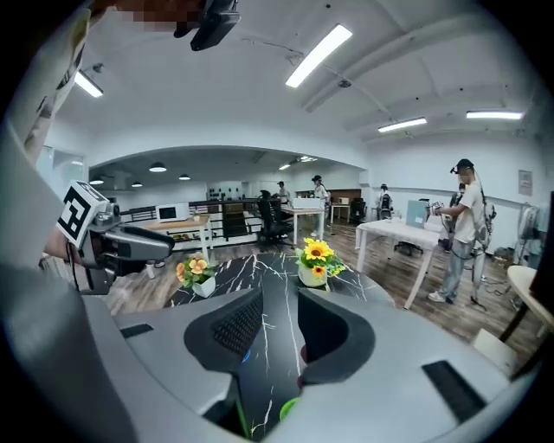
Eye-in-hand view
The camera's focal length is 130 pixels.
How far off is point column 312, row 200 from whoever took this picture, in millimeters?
about 3075 mm
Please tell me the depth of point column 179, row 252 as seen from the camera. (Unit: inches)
about 92.1 in
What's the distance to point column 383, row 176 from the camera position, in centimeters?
about 377.4 cm
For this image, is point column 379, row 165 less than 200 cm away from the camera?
no
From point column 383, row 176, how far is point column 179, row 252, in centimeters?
about 643.6 cm
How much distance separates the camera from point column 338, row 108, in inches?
about 106.8 in
